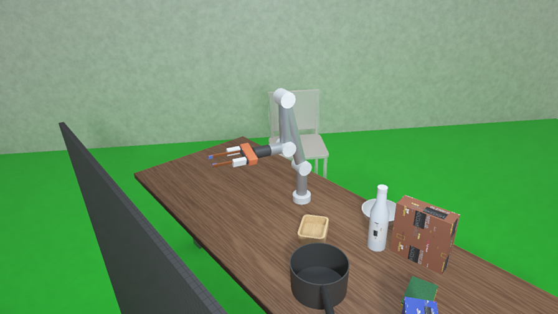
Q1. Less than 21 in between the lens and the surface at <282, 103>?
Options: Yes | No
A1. No

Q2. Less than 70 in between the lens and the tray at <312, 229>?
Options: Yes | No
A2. Yes

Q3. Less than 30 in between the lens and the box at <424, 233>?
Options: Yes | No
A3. No

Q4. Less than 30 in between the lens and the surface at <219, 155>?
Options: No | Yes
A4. No

